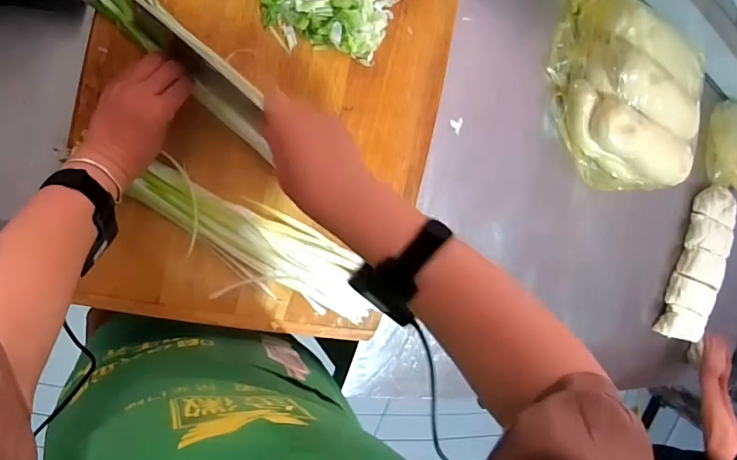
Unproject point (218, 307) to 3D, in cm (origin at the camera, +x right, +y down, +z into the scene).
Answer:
(-18.1, 9.5, 58.4)

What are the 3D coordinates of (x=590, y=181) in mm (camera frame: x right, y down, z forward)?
(411, -83, 843)

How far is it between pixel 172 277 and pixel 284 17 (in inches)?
12.97

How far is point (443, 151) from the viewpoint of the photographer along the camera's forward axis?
28.35 inches

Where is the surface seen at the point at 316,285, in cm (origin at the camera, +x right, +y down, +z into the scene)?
(-6.5, 7.0, 62.6)

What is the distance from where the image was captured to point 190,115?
1.659 ft

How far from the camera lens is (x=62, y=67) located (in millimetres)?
504

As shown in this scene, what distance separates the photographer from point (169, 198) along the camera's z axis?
1.679 ft

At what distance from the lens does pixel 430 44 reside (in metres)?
0.61

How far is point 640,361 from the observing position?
1.18m

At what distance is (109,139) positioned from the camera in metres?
0.42

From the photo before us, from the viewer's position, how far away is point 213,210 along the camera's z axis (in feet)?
1.78

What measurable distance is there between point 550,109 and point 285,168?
55.3 centimetres

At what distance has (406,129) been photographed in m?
0.63
